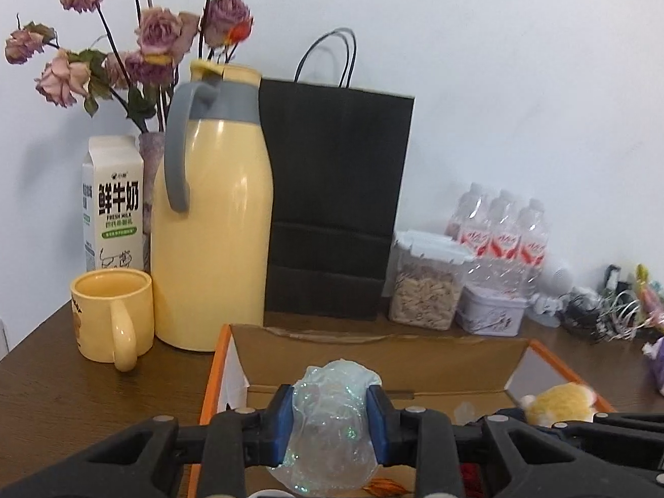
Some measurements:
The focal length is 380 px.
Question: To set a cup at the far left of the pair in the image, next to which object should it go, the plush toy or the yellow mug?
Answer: the yellow mug

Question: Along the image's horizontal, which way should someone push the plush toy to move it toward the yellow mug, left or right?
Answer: left

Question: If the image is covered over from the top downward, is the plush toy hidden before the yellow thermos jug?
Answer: no

